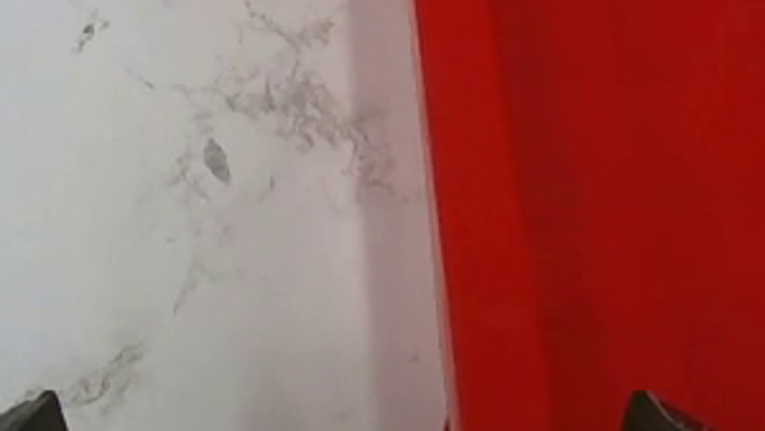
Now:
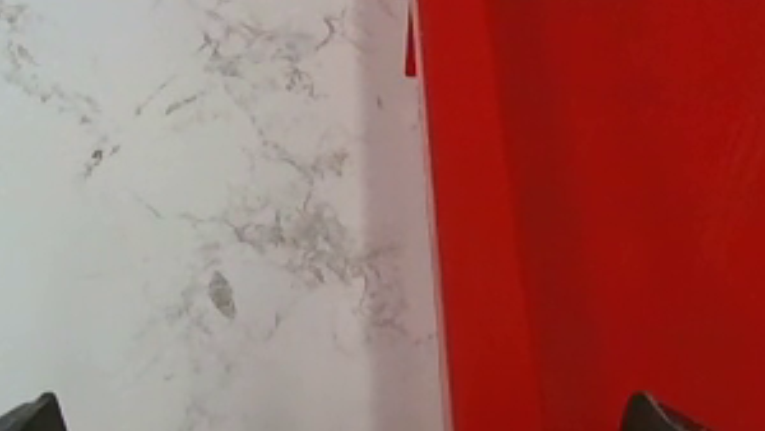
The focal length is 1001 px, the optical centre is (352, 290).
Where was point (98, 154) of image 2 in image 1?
[89, 29]
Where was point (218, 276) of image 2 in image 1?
[212, 143]
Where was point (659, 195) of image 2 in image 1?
[635, 55]
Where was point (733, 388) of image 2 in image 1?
[704, 235]
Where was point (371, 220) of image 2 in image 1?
[357, 86]
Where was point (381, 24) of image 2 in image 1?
out of view
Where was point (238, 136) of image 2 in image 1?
[225, 8]
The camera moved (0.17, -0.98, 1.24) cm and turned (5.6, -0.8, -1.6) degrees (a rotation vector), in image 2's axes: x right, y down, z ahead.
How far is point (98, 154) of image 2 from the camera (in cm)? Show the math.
In image 1: (89, 29)
Lens distortion: small
With the camera's turn undone = (89, 29) rotated by (-5.6, 0.8, 1.6) degrees = (115, 125)
Disparity in y = 125 - 154 = -29 px
Pixels from centre = 125 - 290 = -165 px
Depth = (focal length × move down - pixels from centre × move ahead) / disparity = (1001 × (-0.98) - (-165) × 1.24) / (-29) = (-980.98 - (-204.6)) / (-29) = -776.38 / (-29) = 26.8 cm
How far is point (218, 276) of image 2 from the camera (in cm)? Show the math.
In image 1: (212, 143)
Lens distortion: small
With the camera's turn undone = (212, 143) rotated by (-5.6, 0.8, 1.6) degrees = (230, 238)
Disparity in y = 238 - 276 = -38 px
Pixels from centre = 238 - 290 = -52 px
Depth = (focal length × move down - pixels from centre × move ahead) / disparity = (1001 × (-0.98) - (-52) × 1.24) / (-38) = (-980.98 - (-64.48)) / (-38) = -916.5 / (-38) = 24.1 cm
